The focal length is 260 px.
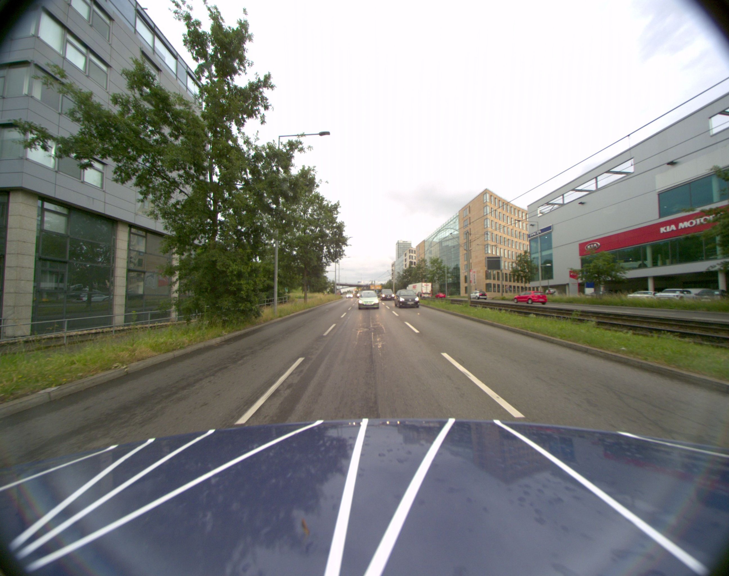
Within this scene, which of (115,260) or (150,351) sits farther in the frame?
(115,260)

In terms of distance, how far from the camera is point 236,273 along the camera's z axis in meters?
9.22

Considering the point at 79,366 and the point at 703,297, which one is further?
the point at 703,297

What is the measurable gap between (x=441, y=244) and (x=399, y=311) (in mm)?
13329

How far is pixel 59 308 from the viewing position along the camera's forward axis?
15.0 meters

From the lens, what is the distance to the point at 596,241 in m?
37.6

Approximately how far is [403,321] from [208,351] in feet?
28.7

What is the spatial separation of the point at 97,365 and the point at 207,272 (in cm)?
450

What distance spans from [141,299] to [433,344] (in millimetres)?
23272

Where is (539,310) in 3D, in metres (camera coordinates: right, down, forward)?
(12.74, 1.45, 18.78)

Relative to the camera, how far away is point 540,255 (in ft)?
116

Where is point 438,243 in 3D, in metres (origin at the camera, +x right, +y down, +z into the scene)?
(8.42, -5.50, 29.57)

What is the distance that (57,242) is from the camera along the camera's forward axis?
14907 millimetres

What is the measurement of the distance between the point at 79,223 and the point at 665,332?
30.0 metres

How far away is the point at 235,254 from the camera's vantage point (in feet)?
35.2

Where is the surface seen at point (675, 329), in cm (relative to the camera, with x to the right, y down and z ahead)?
(1174, 146, 971)

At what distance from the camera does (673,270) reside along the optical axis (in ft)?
93.8

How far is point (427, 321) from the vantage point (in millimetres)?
12743

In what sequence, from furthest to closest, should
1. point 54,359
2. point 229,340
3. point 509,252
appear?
point 509,252 > point 229,340 > point 54,359

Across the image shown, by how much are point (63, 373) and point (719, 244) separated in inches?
1241

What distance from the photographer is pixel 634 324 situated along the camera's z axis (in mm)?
11163

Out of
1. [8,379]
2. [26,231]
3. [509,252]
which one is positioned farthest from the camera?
[509,252]

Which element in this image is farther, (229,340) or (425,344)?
(229,340)
